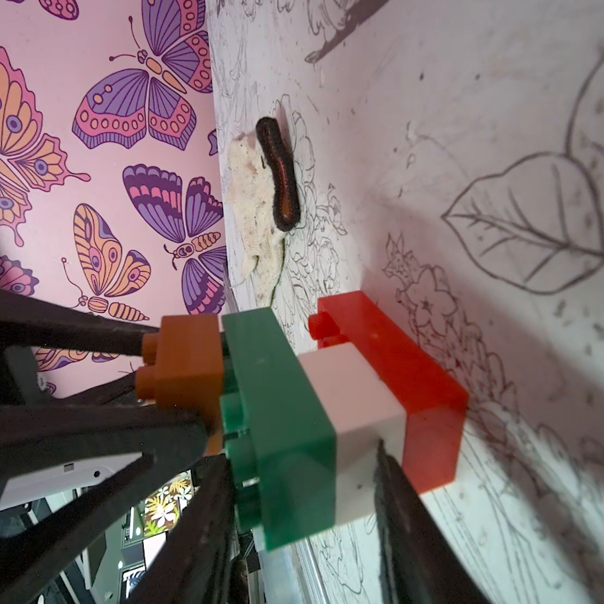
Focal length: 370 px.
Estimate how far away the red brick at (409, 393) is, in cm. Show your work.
Real span: about 6.5 cm
Endpoints: (342, 294), (456, 463)
Span in the image = sqrt((456 - 342)^2 + (463 - 294)^2) = 204 px
Distance from the camera = focal length * real span / span in the image = 370 * 6.5 / 204 = 11.8 cm
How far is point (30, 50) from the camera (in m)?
0.492
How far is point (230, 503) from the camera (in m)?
0.086
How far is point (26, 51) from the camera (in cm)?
49.1
